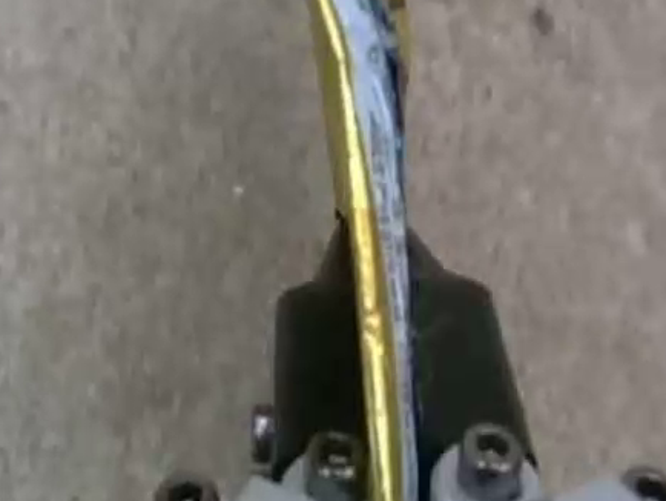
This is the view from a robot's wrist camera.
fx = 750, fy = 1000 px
- depth of the spot at pixel column 433, row 83
Use millimetres. Just the number.
= 169
- Is the spot at pixel column 451, row 62 nearer than 120mm to the camera or not?
= no
- Give the range difference of the spot at pixel column 548, row 20 relative to the spot at pixel column 66, row 381. Use millimetres. Just the number.
= 28
- Can you tell if the spot at pixel column 221, row 66 is more than 90mm away from the camera?
= yes
- Give the depth of the spot at pixel column 160, row 260 relative to the camera. Use millimetres. Just the number.
= 155
- i need the depth for the spot at pixel column 396, row 406
Use millimetres. Just the number.
= 94
